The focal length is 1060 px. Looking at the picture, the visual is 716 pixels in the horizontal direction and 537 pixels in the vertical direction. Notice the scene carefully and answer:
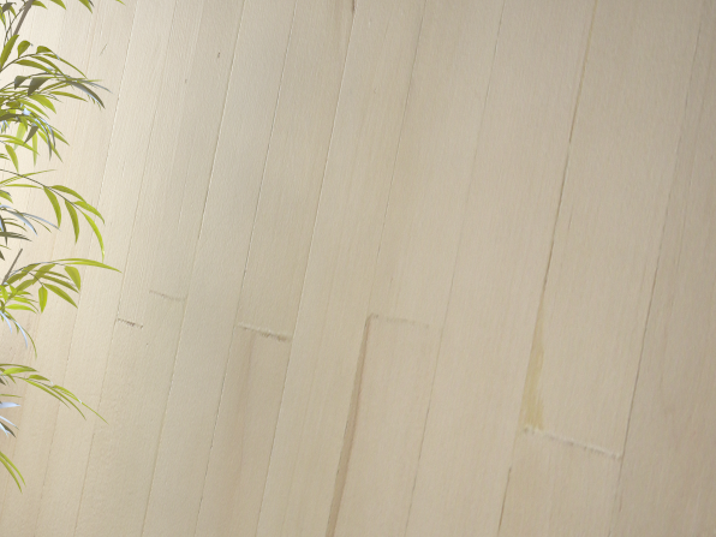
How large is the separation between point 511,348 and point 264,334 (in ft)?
1.96

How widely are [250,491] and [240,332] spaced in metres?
0.31

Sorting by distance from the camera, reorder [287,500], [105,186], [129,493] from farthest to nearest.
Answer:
1. [105,186]
2. [129,493]
3. [287,500]

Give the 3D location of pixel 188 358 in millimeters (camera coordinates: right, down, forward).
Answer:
(-354, 188, 2222)

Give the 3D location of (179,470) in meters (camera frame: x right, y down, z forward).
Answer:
(-0.37, 0.41, 2.19)

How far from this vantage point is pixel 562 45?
1631mm

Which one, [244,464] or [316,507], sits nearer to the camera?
[316,507]

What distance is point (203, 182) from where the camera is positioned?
2.28m

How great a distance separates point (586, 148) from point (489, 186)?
186 mm

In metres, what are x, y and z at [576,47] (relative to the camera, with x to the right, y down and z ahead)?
(0.33, -0.34, 1.61)

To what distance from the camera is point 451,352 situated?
67.1 inches

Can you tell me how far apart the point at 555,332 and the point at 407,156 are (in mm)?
448

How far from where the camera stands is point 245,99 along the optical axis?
2.21 m

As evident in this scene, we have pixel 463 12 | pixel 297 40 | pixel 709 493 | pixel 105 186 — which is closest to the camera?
pixel 709 493

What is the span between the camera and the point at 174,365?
2.25 m

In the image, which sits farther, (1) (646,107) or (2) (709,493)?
(1) (646,107)

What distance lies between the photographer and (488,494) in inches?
63.4

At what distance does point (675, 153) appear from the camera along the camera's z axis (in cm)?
146

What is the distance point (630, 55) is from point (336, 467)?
2.78 feet

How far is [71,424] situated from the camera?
99.4 inches

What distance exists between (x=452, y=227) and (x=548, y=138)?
22 centimetres

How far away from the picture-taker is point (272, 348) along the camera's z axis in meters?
2.03

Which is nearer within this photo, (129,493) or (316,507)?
(316,507)
